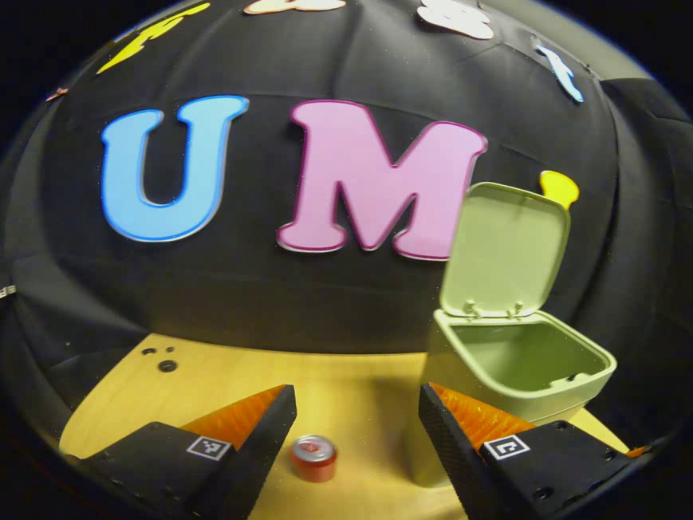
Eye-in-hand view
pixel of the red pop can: [314, 458]
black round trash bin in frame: NO
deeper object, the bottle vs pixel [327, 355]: not found
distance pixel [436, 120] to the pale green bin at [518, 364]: 503 millimeters
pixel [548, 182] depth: 391 millimeters
